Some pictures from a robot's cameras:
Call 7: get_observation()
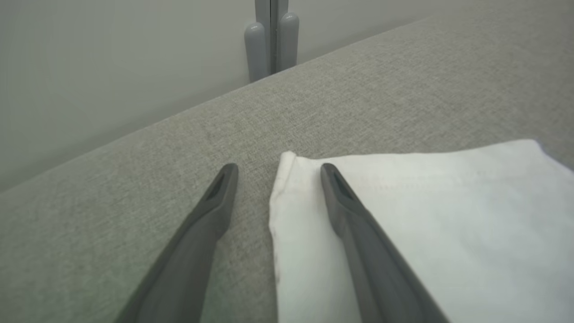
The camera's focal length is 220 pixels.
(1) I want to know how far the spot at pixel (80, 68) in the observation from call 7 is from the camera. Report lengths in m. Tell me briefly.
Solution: The depth is 0.283 meters.
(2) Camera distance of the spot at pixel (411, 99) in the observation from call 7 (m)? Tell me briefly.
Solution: Looks like 0.126 meters.
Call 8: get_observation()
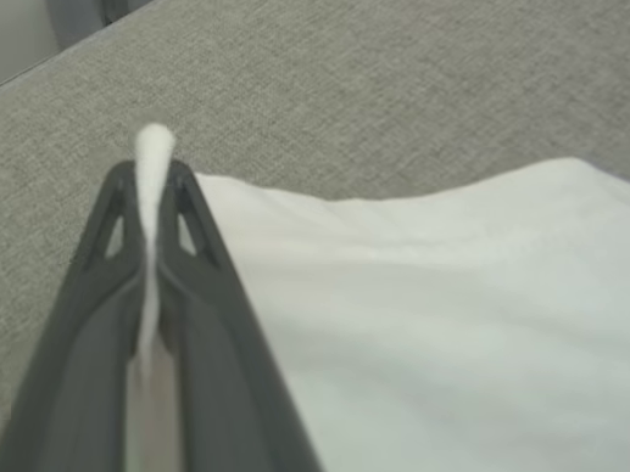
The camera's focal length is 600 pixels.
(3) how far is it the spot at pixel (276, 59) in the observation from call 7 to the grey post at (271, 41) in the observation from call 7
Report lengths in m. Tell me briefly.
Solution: Estimated: 0.039 meters.
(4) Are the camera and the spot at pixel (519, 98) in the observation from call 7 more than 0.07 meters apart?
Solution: yes
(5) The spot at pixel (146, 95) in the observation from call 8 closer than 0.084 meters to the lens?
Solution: no
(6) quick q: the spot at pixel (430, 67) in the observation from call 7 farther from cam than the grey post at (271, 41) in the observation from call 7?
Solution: no
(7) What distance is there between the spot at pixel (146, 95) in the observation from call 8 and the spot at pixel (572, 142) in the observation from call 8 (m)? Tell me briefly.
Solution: Looks like 0.109 meters.
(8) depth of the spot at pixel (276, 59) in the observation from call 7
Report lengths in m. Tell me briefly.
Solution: Maybe 0.422 meters.
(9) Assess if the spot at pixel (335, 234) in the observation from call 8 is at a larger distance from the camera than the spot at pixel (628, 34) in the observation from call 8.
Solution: no
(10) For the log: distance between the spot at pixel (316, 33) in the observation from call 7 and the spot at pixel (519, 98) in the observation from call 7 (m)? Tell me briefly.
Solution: Around 0.380 meters, point to point.
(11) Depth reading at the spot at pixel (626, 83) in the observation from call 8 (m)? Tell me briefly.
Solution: 0.176 meters.
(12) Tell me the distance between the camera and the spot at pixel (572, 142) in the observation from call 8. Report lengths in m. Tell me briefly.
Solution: About 0.163 meters.
